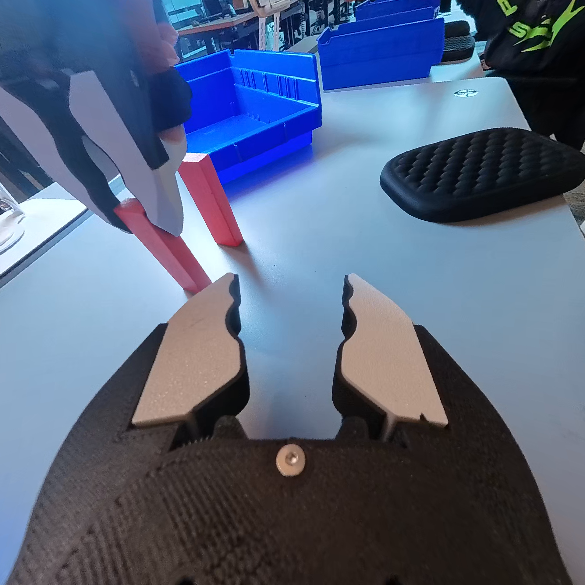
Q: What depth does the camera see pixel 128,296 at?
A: 24.4 centimeters
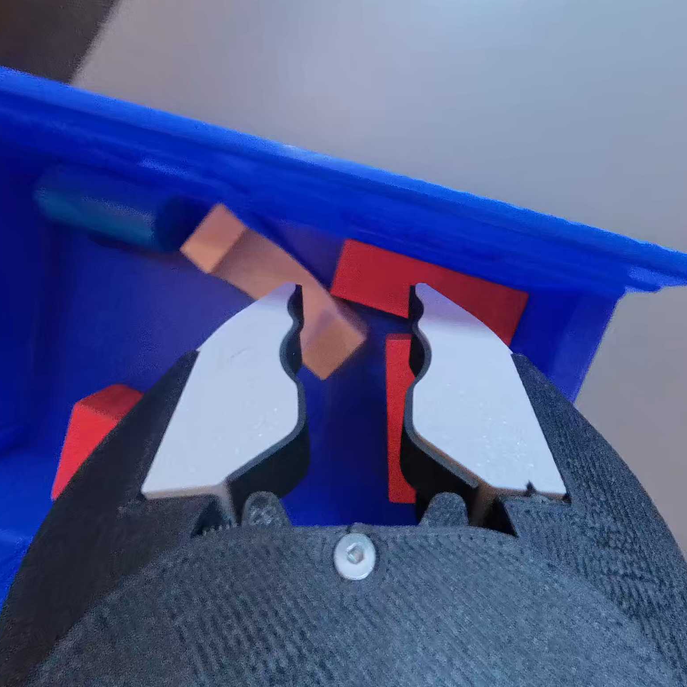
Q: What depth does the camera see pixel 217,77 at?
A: 17.4 centimeters
